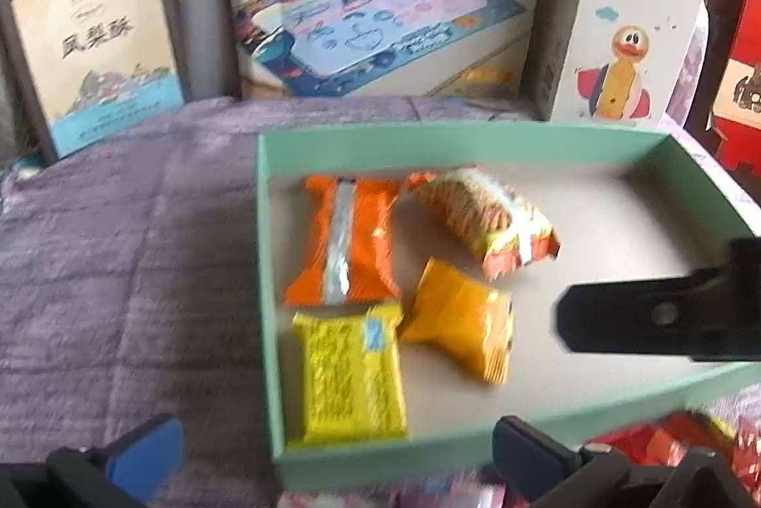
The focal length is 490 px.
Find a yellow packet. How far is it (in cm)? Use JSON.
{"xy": [348, 382], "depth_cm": 25.1}
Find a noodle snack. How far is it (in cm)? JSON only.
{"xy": [487, 221], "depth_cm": 29.6}
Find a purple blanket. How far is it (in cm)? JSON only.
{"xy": [101, 274], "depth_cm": 32.9}
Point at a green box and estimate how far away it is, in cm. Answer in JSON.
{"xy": [396, 457], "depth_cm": 20.4}
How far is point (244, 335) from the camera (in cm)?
29.7
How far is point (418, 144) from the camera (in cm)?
35.7
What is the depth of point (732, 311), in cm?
7.6
